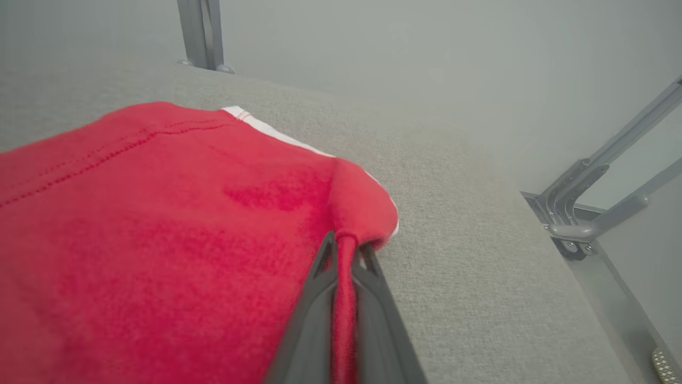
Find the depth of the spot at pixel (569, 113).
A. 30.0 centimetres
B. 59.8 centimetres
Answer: B. 59.8 centimetres
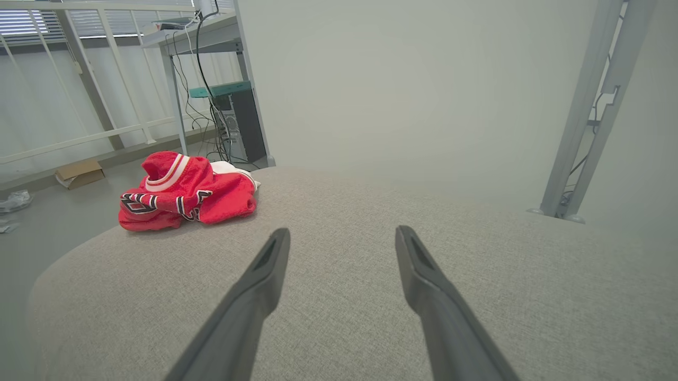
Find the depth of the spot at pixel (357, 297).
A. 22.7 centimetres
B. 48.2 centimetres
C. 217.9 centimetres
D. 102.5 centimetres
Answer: A. 22.7 centimetres
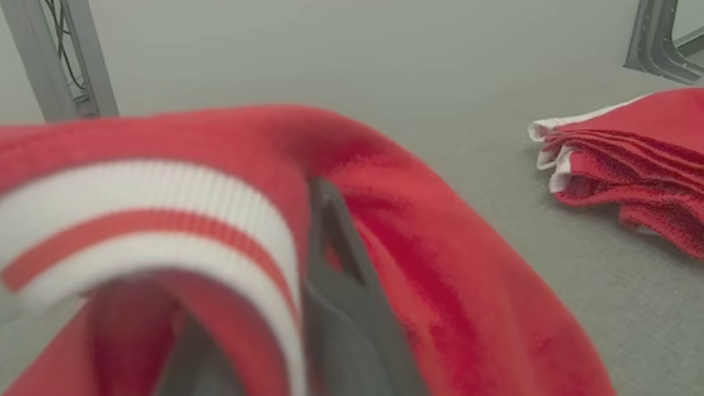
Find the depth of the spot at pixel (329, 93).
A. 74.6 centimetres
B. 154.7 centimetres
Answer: A. 74.6 centimetres
